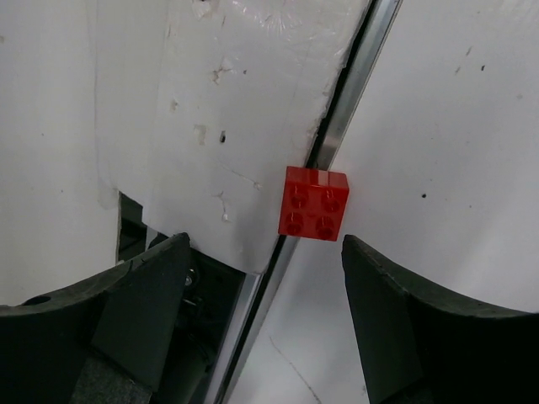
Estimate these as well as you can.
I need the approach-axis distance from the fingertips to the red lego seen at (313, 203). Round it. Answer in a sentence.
That'd be 0.02 metres.

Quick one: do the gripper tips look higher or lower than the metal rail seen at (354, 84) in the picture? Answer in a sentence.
In the picture, the gripper tips appear lower than the metal rail seen at (354, 84).

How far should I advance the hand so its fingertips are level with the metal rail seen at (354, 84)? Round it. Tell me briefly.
Something like 0.06 metres.

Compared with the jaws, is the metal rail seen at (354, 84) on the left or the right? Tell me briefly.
Going by the photo, right.

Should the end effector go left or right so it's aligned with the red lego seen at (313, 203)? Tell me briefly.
Right!

